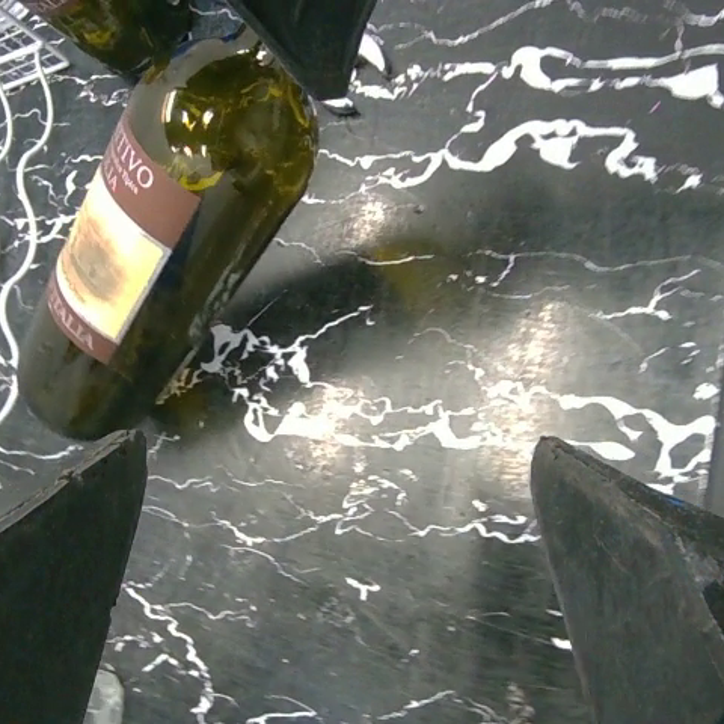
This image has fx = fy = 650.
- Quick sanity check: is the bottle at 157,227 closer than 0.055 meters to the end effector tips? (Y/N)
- N
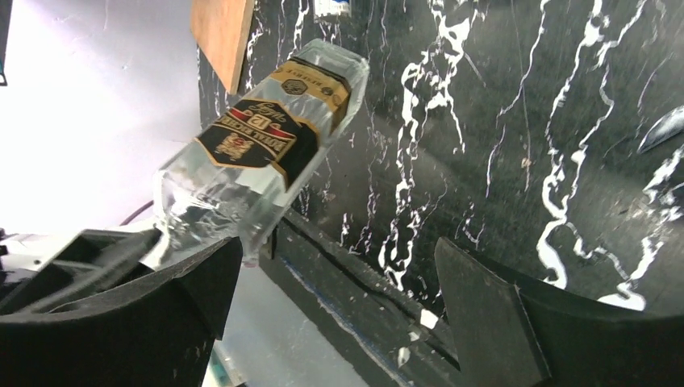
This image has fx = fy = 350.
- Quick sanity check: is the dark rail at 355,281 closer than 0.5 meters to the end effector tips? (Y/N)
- Y
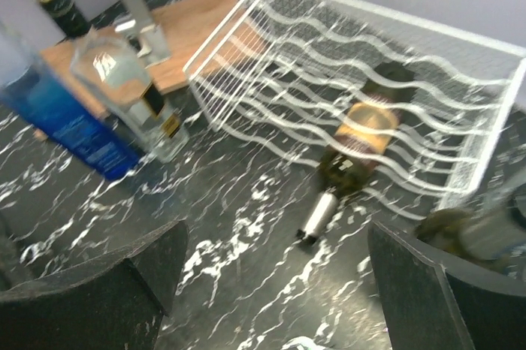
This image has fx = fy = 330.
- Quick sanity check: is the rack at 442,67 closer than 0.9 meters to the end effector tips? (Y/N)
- Y
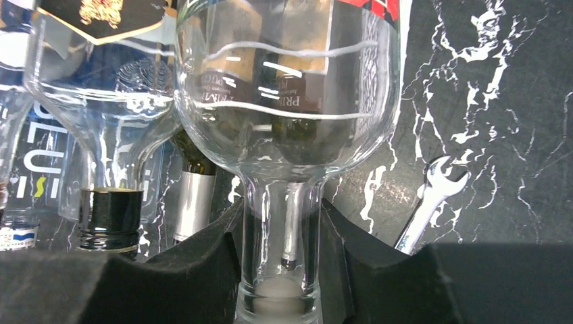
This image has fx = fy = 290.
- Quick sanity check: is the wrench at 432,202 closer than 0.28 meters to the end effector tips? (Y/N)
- Y
